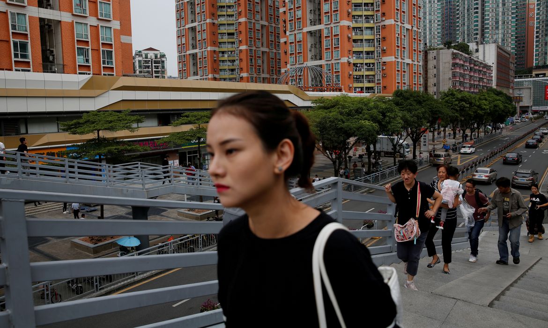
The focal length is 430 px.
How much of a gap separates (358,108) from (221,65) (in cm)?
5410

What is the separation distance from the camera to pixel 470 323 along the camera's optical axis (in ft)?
13.4

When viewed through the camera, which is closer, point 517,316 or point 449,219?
point 517,316

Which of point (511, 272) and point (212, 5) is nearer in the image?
point (511, 272)

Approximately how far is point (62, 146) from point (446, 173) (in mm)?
25037

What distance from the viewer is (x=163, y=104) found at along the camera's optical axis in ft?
108

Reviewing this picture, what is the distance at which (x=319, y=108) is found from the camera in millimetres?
31859

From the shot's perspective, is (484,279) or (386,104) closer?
(484,279)

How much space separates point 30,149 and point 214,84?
53.0ft

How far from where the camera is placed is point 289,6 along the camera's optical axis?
6844 cm

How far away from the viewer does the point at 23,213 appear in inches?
81.8

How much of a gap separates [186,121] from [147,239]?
1408 cm

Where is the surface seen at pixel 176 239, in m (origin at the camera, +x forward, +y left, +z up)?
(14.78, 3.36, -2.61)

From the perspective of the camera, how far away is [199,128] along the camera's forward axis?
1056 inches

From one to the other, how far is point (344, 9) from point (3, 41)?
45182mm

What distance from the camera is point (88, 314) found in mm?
2301

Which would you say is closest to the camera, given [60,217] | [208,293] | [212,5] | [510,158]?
[208,293]

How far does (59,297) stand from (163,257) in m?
9.72

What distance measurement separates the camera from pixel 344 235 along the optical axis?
4.72 feet

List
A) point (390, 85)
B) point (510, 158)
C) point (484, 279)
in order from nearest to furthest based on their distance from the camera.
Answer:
point (484, 279) → point (510, 158) → point (390, 85)

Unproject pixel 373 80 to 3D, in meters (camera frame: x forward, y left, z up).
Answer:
(64.62, -15.10, 12.63)

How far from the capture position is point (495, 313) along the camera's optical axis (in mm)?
4270

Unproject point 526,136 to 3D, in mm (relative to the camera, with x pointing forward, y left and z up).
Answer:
(70188, -41445, 4571)
